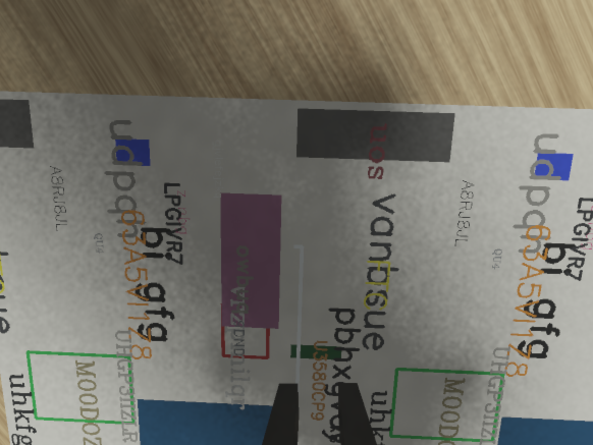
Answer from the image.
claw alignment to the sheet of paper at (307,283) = 0.005 m left, then 0.028 m up
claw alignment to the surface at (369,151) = 0.020 m right, then 0.084 m up
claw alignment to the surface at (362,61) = 0.016 m right, then 0.117 m up
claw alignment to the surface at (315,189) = 0.001 m left, then 0.068 m up
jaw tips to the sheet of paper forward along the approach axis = 0.041 m
